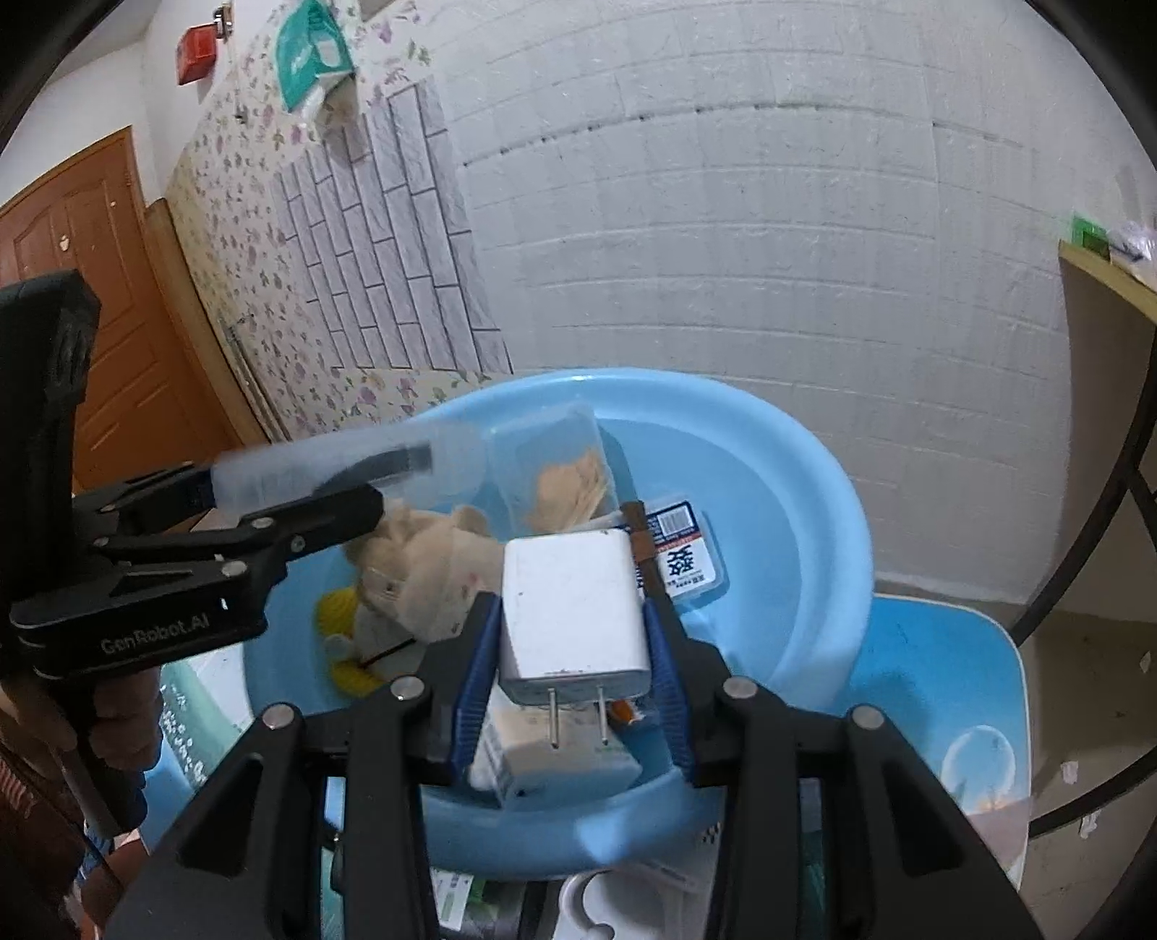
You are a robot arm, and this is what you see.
Q1. If the photo is rotated 180 degrees, on which side of the barcoded packet at column 684, row 553 does the beige plush toy appear, left or right?
Options: left | right
A1. right

Q2. If a marble started at the light blue basin at column 810, row 462 and rolled straight toward the right edge of the photo, would it cross the photo's centre line?
Options: no | yes
A2. no

Q3. Which wording, farther from or closer to, turns 'the barcoded packet at column 684, row 553 is ___ the lens than the white plug charger' into a correct statement?
Options: farther from | closer to
A3. farther from

Q4. After rotating the frame by 180°, which direction from the beige plush toy, left or right, would you look to find the barcoded packet at column 684, row 553?
Options: right | left
A4. left

